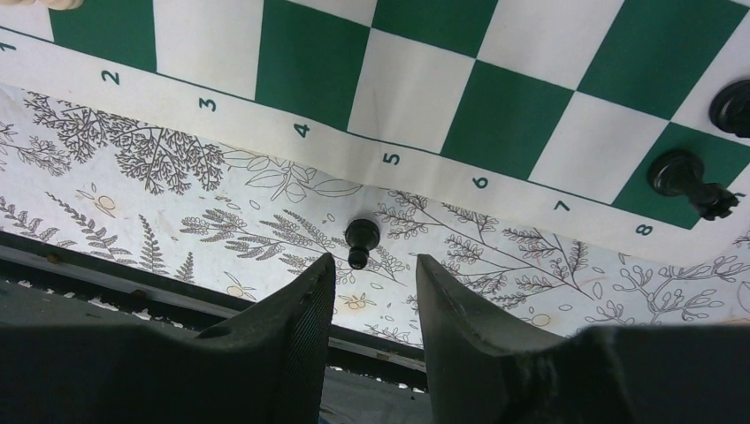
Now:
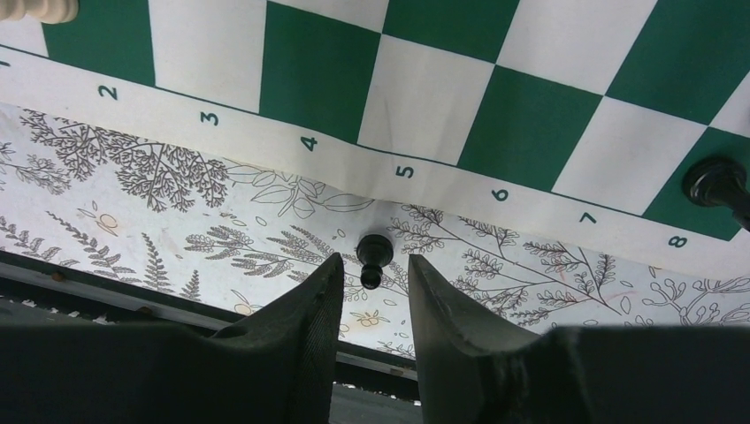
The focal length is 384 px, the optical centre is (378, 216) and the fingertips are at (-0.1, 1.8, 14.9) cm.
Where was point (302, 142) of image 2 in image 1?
[295, 129]
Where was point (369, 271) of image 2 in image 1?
[356, 253]
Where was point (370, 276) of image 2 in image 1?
[356, 258]
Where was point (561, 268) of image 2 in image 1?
[537, 254]
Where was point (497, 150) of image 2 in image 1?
[477, 140]
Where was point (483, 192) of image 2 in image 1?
[464, 179]
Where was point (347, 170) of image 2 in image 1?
[337, 157]
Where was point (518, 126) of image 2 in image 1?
[497, 118]
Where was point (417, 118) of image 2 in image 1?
[404, 108]
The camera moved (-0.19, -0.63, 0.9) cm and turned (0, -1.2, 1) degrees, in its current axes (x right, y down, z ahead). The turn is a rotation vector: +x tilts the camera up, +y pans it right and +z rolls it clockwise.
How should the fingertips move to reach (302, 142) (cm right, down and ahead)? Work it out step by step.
Match in image 1: (295, 129)
Lens distortion: small, but the shift is too small to rely on once the turn is undone
Depth by eye ~ 14.0 cm
Right of the camera = (x - centre x) * depth / focal length = (302 - 378) * 14.0 / 384 = -2.8 cm
Down from the camera = (y - centre y) * depth / focal length = (142 - 216) * 14.0 / 384 = -2.7 cm
From the fingertips = (right, down, depth) - fingertips = (-2.8, -2.7, 14.0) - (-0.1, 1.8, 14.9) = (-2.7, -4.5, -0.9) cm
Between the fingers? no
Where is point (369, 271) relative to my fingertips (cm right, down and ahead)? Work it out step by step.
Match in image 1: (356, 253)
Lens distortion: small
Corrected for the turn = (356, 253) rotated by (0, 1.2, -1) degrees = (365, 253)
Disparity in y = 253 - 271 = -18 px
Pixels from centre = 253 - 216 = 37 px
Depth = (focal length * move down - pixels from centre * move ahead) / disparity = (384 * (-0.63) - 37 * 0.9) / (-18) = (-241.92 - 33.3) / (-18) = -275.22 / (-18) = 15.3 cm
Right of the camera = (x - centre x) * depth / focal length = (369 - 378) * 15.3 / 384 = -0.4 cm
Down from the camera = (y - centre y) * depth / focal length = (271 - 216) * 15.3 / 384 = 2.2 cm
From the fingertips = (right, down, depth) - fingertips = (-0.4, 2.2, 15.3) - (-0.1, 1.8, 14.9) = (-0.3, 0.4, 0.4) cm
Between the fingers? yes
